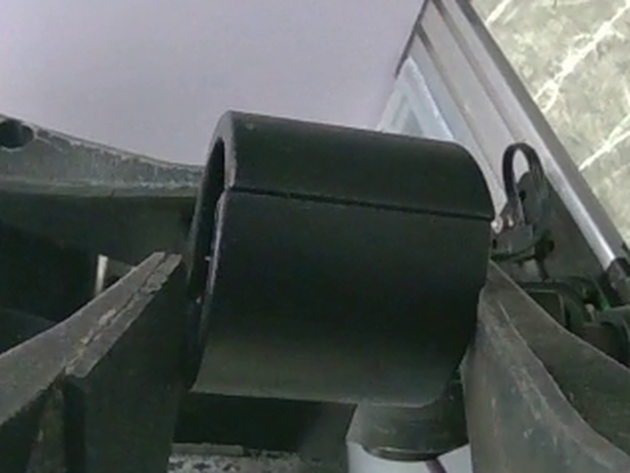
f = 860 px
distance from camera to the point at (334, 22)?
62.3 centimetres.
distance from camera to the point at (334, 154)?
12.9 centimetres.
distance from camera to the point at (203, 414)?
17.2 centimetres.
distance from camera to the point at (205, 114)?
66.7 centimetres.
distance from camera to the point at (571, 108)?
46.3 centimetres.
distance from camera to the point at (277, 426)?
17.4 centimetres.
